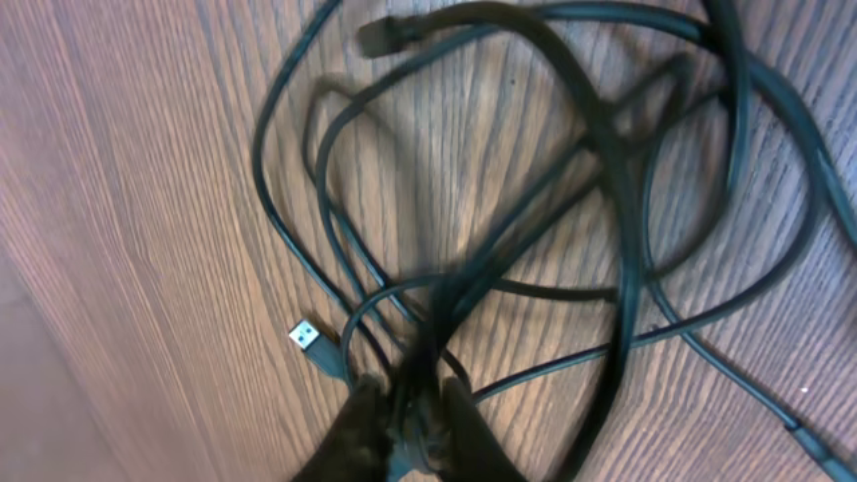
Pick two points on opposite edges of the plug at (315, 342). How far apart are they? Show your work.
Real size: about 3.7 cm
Edge pixels: (297, 324), (343, 370)
Size in the image = sqrt((343 - 297)^2 + (370 - 324)^2) = 65 px
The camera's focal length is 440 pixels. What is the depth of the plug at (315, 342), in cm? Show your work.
Depth = focal length * real size / size in the image = 440 * 3.7 / 65 = 25.0 cm
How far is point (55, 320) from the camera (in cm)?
37.2
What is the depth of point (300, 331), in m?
0.24
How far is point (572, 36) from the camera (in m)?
0.14
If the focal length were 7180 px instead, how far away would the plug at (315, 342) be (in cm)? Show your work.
Depth = focal length * real size / size in the image = 7180 * 3.7 / 65 = 408.7 cm
